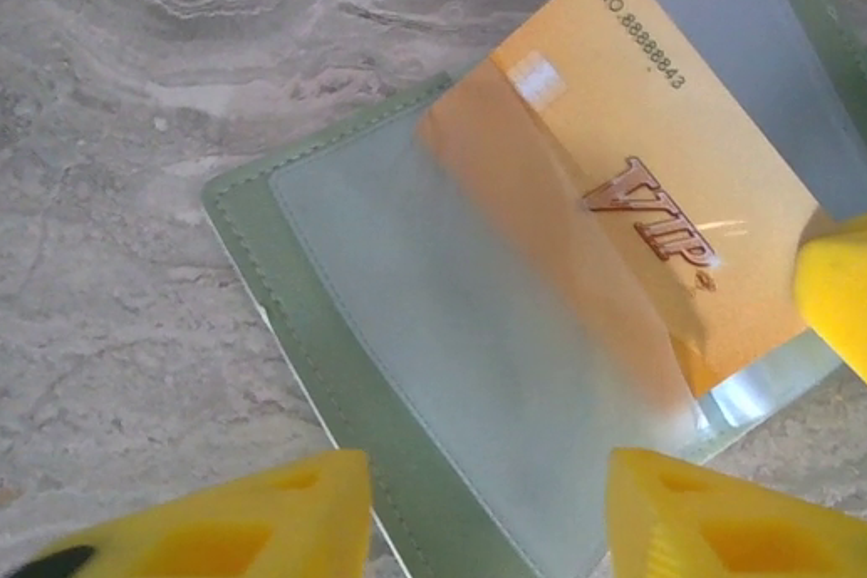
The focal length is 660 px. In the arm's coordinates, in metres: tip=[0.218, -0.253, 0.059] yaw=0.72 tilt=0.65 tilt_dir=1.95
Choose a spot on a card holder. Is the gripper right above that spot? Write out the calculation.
Card holder: at (306, 330)
Spot straight below the gripper: (432, 439)
Offset right in the image ≈ -0.026 m
Offset up in the image ≈ 0.022 m
Image right, in the arm's axes = (cos(yaw), sin(yaw)) = (cos(0.72), sin(0.72)) = (0.752, 0.659)
Image up, in the arm's axes = (-sin(yaw), cos(yaw)) = (-0.659, 0.752)
Move = offset right × image right + offset up × image up = -0.026 × (0.752, 0.659) + 0.022 × (-0.659, 0.752) = (-0.034, -0.001) m
New position = tip + move = (0.218, -0.253) + (-0.034, -0.001) = (0.184, -0.254) m
Distance to move = √((-0.034)² + (-0.001)²) = 0.034 m
Lined up (within 0.02 m)? 0.034 ≥ 0.02, so no
